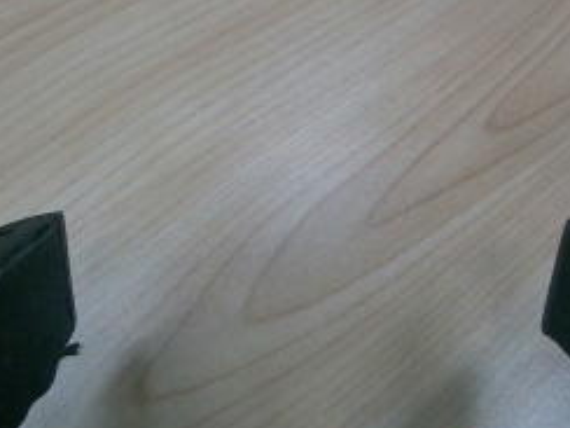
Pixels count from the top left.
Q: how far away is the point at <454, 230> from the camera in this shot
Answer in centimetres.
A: 12.9
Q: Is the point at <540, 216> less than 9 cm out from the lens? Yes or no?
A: No
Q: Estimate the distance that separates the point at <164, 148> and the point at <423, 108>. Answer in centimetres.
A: 7.6
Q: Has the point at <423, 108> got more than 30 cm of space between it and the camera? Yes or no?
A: No
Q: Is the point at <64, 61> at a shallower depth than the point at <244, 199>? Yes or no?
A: No
